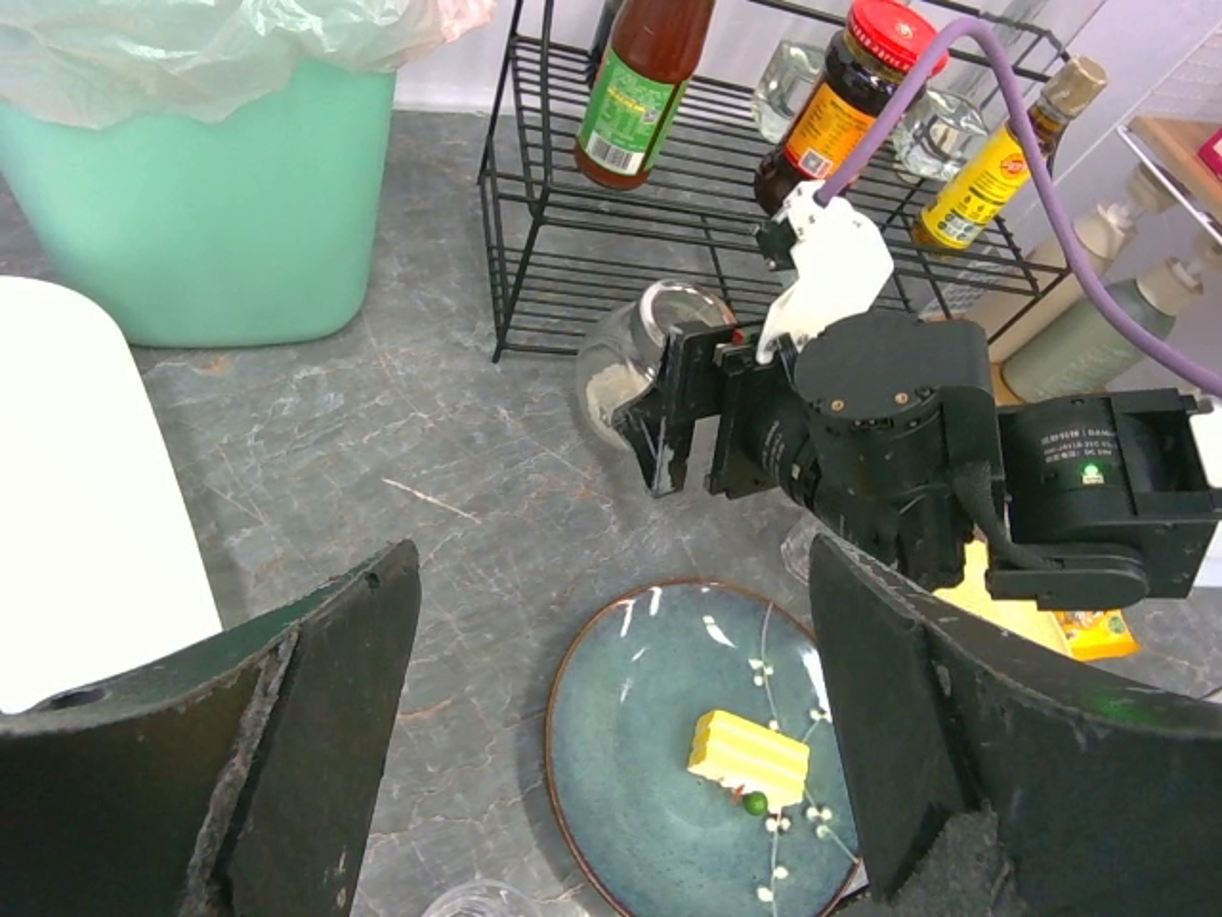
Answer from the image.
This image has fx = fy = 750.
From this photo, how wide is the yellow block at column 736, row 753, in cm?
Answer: 3.7 centimeters
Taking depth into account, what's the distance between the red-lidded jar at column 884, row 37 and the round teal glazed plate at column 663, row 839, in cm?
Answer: 47.5 centimeters
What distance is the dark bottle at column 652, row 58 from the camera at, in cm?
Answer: 41.1 centimeters
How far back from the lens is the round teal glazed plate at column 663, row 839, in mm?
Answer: 426 millimeters
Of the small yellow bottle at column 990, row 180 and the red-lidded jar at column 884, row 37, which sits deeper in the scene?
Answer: the small yellow bottle
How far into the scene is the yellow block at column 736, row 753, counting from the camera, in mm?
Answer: 436 millimeters
